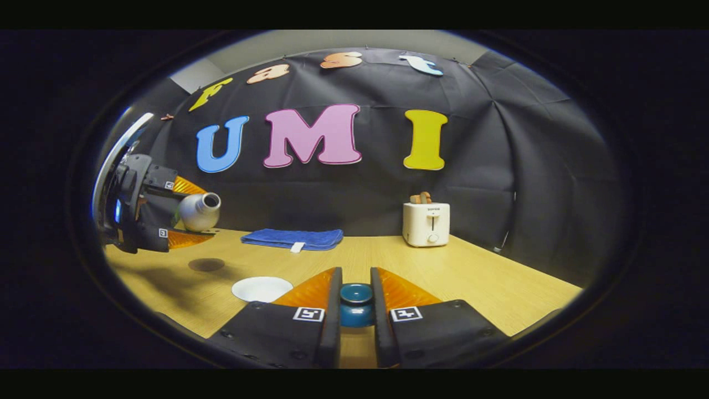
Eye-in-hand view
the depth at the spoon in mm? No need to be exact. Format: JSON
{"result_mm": null}
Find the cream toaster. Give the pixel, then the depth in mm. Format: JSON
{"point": [426, 223], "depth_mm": 437}
